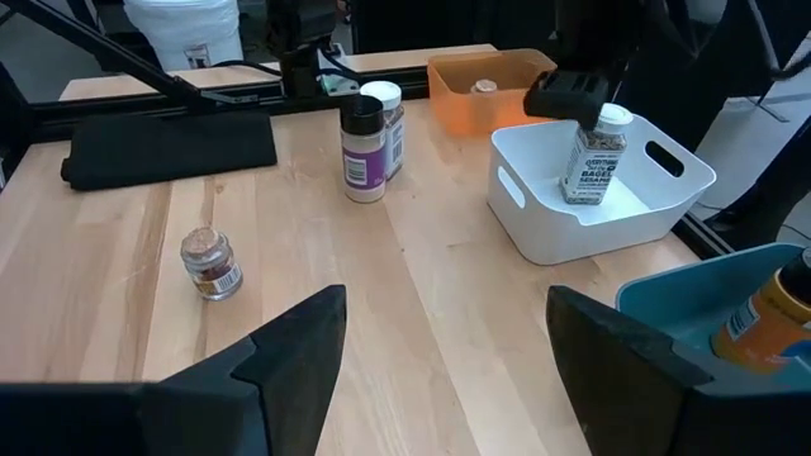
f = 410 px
1. Which one is less far from the gripper tips: the purple label or the small spice jar at pixel [207, 252]? Format: JSON
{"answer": "small spice jar"}
2. Shift needed to aim at the teal bin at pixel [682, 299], excluding any forward motion, in millimeters? A rough figure will do. Format: JSON Use signs: + is right and up.
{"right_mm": 217, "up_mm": -118}
3. how far do the fingers have to go forward to get to the teal bin
Measure in millimeters. A rough figure will do. Format: JSON
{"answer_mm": 202}
